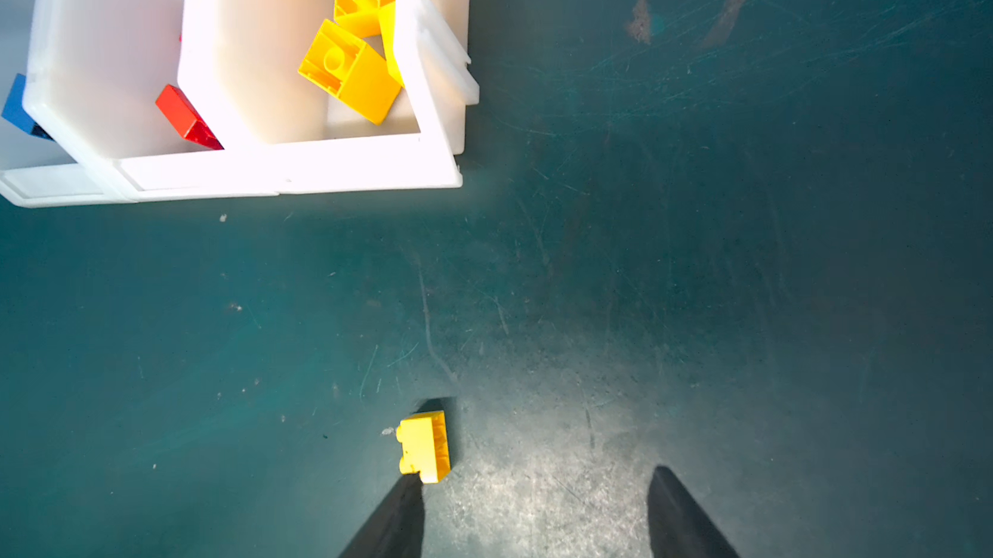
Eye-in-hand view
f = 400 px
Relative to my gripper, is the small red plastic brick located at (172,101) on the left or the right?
Should be left.
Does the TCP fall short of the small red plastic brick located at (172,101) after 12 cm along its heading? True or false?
true
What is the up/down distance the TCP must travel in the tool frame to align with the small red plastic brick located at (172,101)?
Roughly 6.0 cm up.
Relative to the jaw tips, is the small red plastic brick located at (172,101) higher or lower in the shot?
In the shot, the small red plastic brick located at (172,101) appears higher than the jaw tips.
